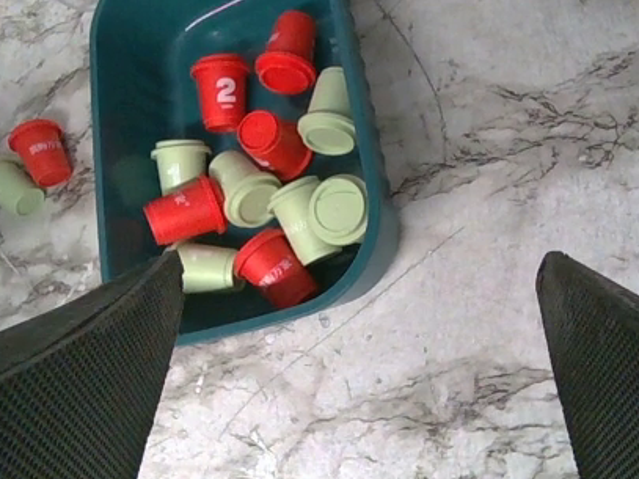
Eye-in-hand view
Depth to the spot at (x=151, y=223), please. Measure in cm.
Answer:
35.9 centimetres.
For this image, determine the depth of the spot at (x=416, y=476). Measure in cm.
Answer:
31.8 centimetres.
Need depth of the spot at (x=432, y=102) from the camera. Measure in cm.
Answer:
34.8 centimetres.
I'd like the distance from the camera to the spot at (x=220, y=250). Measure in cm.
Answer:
36.2 centimetres.
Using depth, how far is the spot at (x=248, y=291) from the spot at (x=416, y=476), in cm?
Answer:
14.1 centimetres.
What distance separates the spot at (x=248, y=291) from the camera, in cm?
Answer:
37.6 centimetres.
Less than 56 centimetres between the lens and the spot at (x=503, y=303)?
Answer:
Yes.
